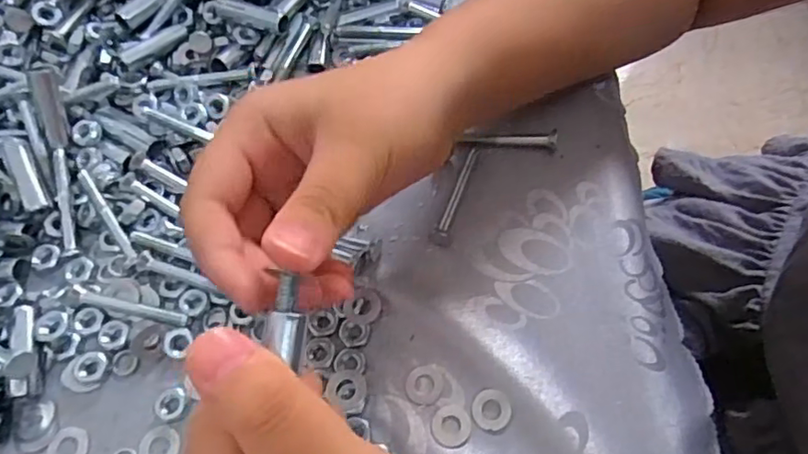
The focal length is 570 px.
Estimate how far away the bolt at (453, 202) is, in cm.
29.1
